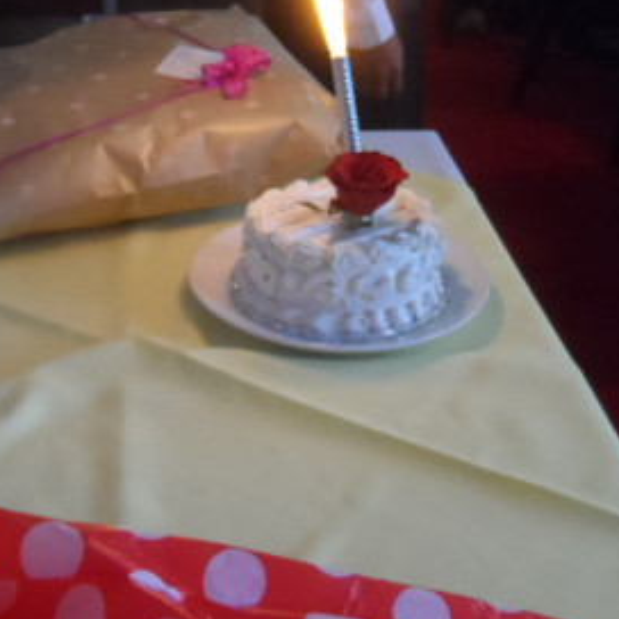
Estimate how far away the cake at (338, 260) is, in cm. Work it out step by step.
Edges: (229, 280), (444, 279)
Actual size ≈ 20.2 cm
Apparent size = √((444 - 229)² + (280 - 279)²) = 215 px
Focal length ≈ 1010 px
Depth = focal length · actual size / apparent size = 1010 · 20.2 / 215 = 94.9 cm
